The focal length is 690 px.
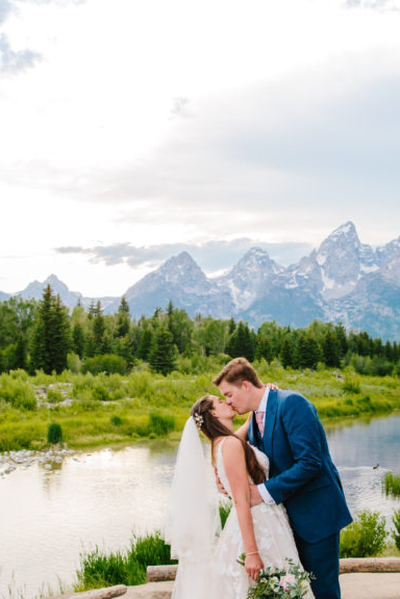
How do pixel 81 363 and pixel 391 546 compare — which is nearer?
pixel 391 546

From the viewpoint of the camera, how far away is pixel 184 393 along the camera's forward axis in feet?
139

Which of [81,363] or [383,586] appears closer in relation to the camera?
[383,586]

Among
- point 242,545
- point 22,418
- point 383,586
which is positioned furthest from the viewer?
point 22,418

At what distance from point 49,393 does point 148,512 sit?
86.3 feet

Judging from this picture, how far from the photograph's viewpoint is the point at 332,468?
3.93m

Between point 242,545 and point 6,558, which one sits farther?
point 6,558

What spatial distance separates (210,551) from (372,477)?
16.1 metres

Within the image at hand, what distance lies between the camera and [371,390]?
5259cm

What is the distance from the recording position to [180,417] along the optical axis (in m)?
32.6

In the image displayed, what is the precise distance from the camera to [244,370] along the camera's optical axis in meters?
3.84

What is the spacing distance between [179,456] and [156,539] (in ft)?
16.9

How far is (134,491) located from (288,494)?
47.8ft

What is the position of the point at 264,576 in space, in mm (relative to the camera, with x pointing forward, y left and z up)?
(3597, -346, -1514)

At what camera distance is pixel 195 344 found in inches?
3087

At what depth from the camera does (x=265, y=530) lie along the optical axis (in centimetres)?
375

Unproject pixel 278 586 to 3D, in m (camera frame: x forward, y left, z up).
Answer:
(3.54, -0.42, -1.54)

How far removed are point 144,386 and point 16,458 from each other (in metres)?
19.2

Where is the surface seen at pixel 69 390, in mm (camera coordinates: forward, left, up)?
(43989, 8348, -5921)

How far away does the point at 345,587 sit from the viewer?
6776 millimetres

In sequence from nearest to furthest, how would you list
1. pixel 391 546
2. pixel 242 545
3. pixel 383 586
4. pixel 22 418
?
pixel 242 545 → pixel 383 586 → pixel 391 546 → pixel 22 418

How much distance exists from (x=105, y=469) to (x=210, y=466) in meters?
17.9

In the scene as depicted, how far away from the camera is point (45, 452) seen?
25059 millimetres
